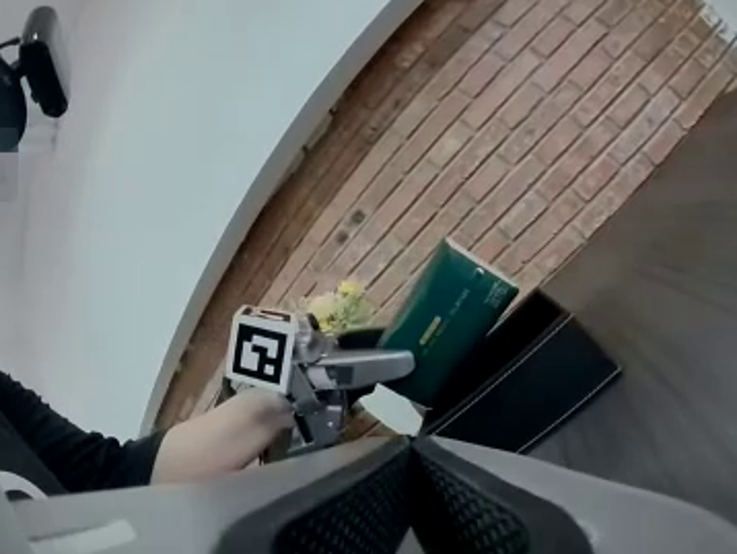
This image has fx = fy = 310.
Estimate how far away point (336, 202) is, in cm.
76.7
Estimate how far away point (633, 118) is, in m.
0.548
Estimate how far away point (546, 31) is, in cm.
54.9
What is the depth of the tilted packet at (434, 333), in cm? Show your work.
Actual span ≈ 14.6 cm
Edge pixels: (398, 389), (481, 264)
Span in pixels = √((481 - 398)² + (389 - 264)²) = 150 px
Depth = focal length · actual span / span in pixels = 310 · 14.6 / 150 = 30.2 cm
